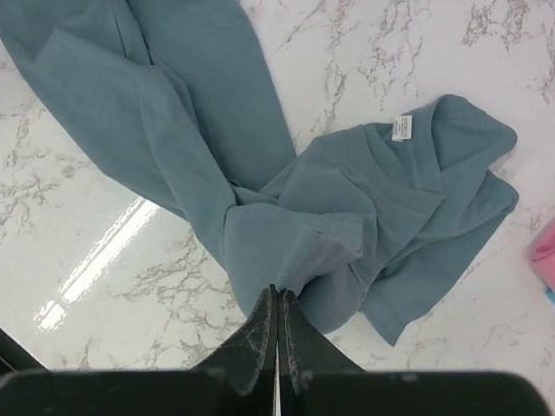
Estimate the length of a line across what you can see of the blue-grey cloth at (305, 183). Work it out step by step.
Real size: about 52.0 cm
Edge pixels: (14, 58), (473, 256)
Size in the image = sqrt((473 - 14)^2 + (256 - 58)^2) = 500 px
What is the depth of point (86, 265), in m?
0.41
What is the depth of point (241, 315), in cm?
41.9
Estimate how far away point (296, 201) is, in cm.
37.9
